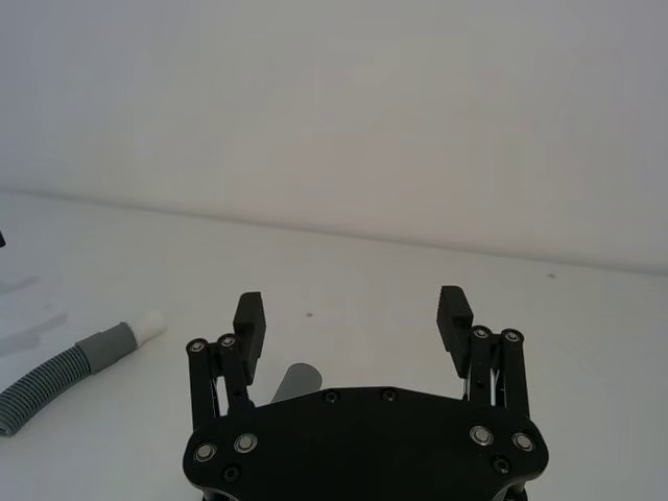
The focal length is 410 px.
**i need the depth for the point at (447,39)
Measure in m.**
0.372 m

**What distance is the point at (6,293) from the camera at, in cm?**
39.5 cm

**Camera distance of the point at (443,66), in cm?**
38.2 cm

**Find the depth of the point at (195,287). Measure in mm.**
416 mm

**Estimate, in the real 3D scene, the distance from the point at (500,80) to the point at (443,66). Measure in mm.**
54 mm

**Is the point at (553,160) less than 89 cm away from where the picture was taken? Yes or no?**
yes

